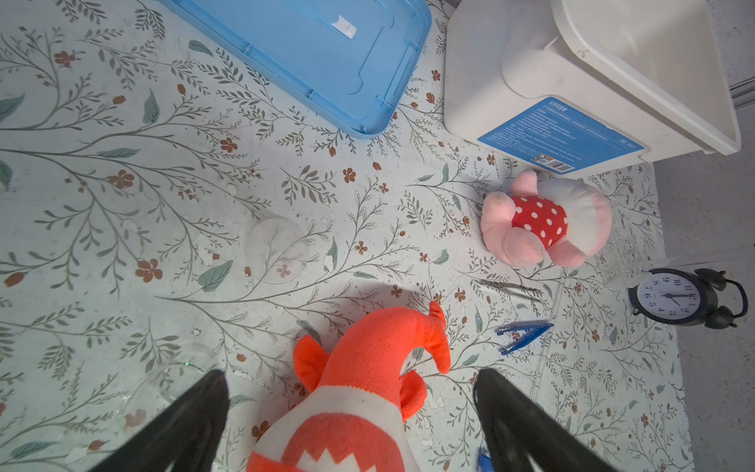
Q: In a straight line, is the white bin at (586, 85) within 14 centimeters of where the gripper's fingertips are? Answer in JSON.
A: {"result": false}
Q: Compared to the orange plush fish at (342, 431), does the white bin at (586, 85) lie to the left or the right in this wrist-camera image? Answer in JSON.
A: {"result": "right"}
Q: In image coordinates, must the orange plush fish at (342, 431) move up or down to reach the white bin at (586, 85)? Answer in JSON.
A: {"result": "up"}
